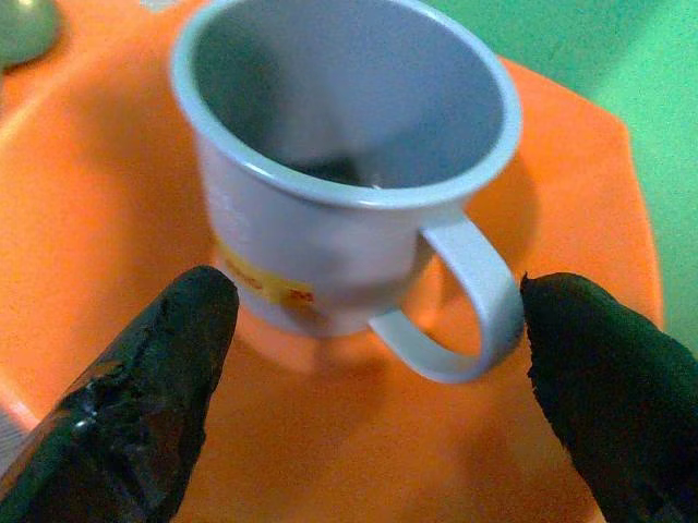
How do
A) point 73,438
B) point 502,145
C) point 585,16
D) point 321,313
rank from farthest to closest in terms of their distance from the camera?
point 585,16
point 321,313
point 502,145
point 73,438

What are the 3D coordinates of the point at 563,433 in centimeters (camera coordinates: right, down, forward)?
(4.0, 3.3, 8.2)

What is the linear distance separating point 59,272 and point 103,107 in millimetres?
56

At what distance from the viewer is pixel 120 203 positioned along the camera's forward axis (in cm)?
13.7

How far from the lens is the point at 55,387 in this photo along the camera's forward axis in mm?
98

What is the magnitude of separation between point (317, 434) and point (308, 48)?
0.112 meters

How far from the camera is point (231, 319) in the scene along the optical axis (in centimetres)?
9.4

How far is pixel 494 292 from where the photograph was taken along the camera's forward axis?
3.89 inches

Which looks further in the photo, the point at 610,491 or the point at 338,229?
the point at 338,229

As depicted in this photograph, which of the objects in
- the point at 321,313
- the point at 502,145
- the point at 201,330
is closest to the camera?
the point at 201,330

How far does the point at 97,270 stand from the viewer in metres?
0.125

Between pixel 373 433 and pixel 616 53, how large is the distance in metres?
0.151

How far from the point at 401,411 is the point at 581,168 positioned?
110 millimetres

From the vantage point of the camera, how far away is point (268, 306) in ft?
0.439

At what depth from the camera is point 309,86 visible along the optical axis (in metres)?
0.143

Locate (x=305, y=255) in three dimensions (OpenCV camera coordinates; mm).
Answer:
(-10, 0, 106)

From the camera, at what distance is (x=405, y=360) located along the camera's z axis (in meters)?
0.133

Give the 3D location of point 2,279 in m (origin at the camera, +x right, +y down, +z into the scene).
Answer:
(-0.084, 0.006, 0.106)

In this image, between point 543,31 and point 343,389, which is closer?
point 343,389

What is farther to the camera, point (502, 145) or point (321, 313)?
point (321, 313)

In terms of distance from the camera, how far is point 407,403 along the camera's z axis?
128mm

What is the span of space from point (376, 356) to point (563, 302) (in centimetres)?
7.1

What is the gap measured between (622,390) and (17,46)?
24.6 centimetres
